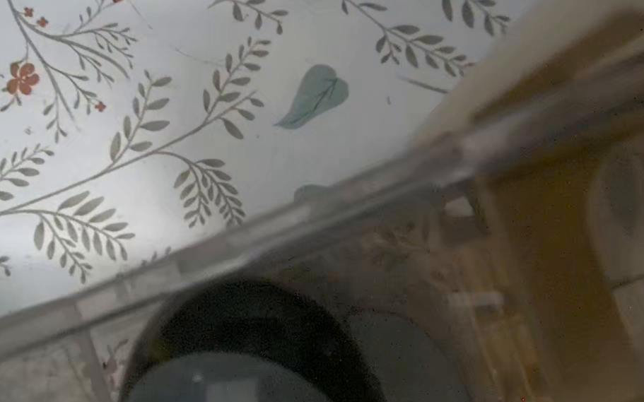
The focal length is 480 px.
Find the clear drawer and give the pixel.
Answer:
[84,304]

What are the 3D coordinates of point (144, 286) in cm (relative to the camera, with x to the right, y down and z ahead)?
(-7.0, 3.1, 18.0)

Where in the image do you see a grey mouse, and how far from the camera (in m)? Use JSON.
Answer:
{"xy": [246, 385], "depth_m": 0.082}

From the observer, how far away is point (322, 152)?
19.4 cm

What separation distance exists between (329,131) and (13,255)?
0.133 m

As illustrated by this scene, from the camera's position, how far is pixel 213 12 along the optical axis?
0.631 ft

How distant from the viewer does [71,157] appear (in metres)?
0.180

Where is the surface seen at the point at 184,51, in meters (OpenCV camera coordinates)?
(-0.057, -0.057, 0.189)

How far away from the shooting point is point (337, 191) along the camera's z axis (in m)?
0.193

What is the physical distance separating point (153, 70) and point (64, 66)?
0.116ft

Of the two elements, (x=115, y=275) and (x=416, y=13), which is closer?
(x=115, y=275)

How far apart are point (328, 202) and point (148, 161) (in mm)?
73

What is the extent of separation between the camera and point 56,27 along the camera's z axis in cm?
18.3

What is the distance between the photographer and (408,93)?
0.201 m

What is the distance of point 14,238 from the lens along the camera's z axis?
0.174m

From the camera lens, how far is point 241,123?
0.624ft

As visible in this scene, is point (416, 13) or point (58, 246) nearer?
point (58, 246)

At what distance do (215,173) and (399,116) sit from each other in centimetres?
7.8
